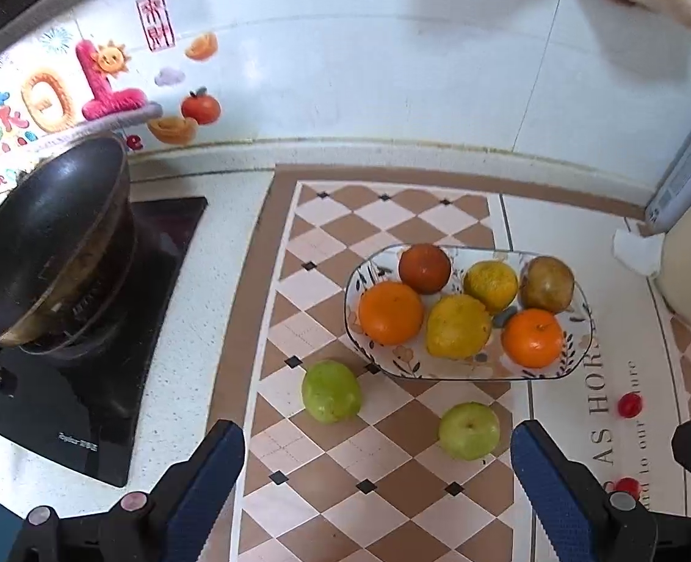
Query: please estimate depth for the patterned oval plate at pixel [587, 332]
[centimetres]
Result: approx. 35.2 cm
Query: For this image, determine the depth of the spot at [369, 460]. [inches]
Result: approx. 12.7 in
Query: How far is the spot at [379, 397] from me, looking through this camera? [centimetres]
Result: approx. 35.7 cm
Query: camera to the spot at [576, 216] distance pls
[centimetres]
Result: approx. 48.1 cm
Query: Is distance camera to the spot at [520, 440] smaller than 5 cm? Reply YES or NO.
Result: NO
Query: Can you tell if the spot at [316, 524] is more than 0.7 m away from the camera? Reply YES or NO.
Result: NO
